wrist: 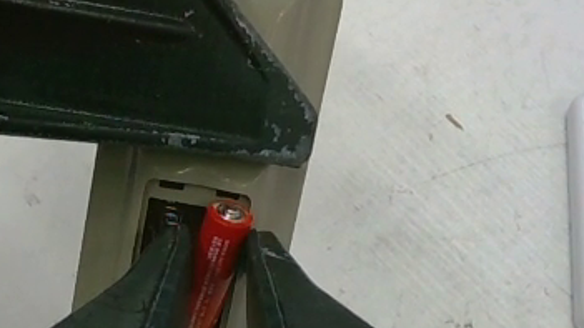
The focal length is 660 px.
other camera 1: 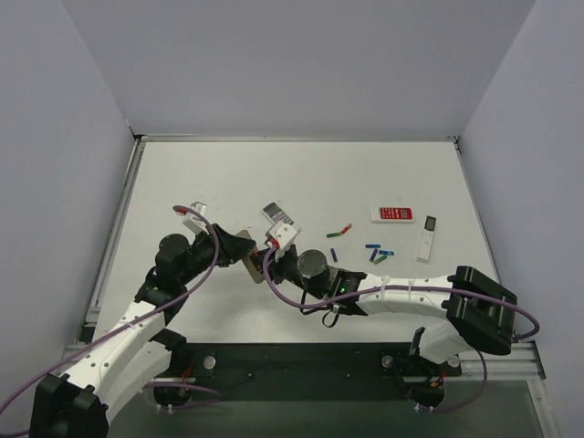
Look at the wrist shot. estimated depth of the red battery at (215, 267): 5.6 inches.
